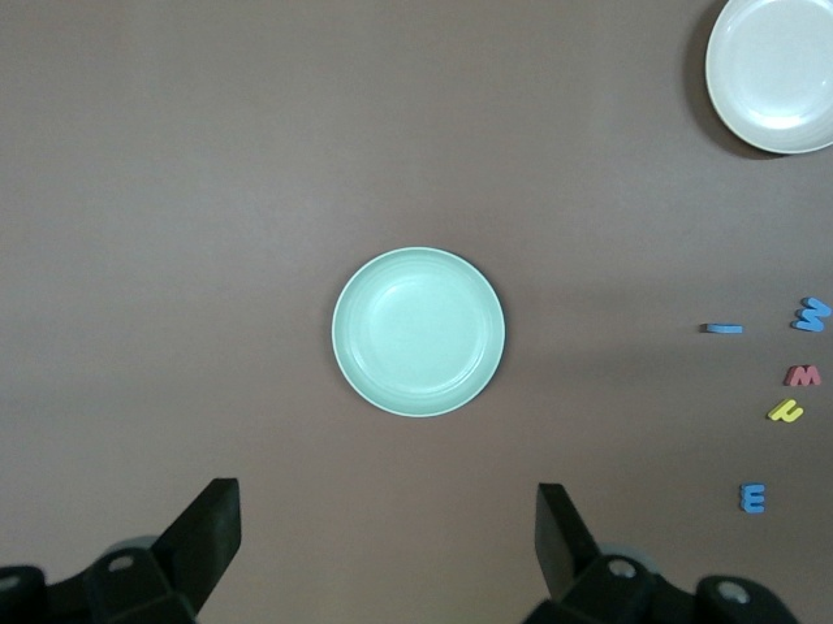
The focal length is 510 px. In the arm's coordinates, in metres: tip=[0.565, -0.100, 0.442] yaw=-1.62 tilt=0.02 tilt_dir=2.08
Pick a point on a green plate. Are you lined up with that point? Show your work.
Green plate: pixel (418, 332)
Where the gripper would land: (419, 332)
Gap right in the picture ~ -0.001 m
Gap up in the picture ~ 0.000 m
Picture right, in the arm's axes = (cos(yaw), sin(yaw)) = (cos(-1.62), sin(-1.62)) = (-0.049, -0.999)
Picture up, in the arm's axes = (-sin(yaw), cos(yaw)) = (0.999, -0.049)
Move = gap right * picture right + gap up * picture up = -0.001 * (-0.049, -0.999) + 0.000 * (0.999, -0.049) = (0.000, 0.001) m
Target = tip + move = (0.565, -0.100) + (0.000, 0.001) = (0.565, -0.099) m
Distance to move = sqrt(0.000**2 + 0.001**2) = 0.001 m
Lined up (within 0.02 m)? 0.001 < 0.02, so yes
